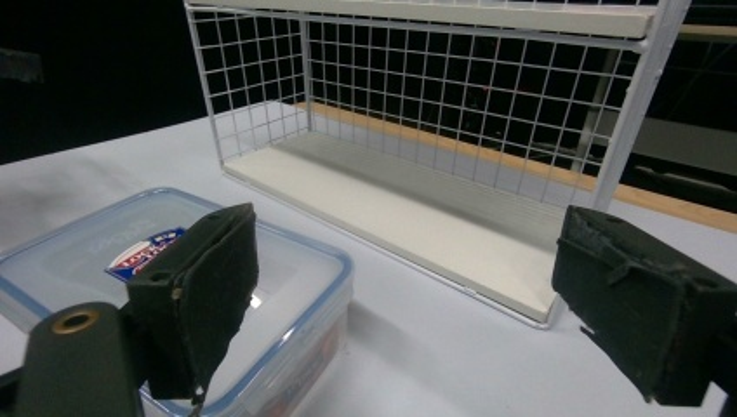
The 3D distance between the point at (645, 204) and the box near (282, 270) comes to 16.3 in.
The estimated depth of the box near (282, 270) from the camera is 8.5 in.
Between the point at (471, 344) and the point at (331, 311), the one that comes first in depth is the point at (331, 311).
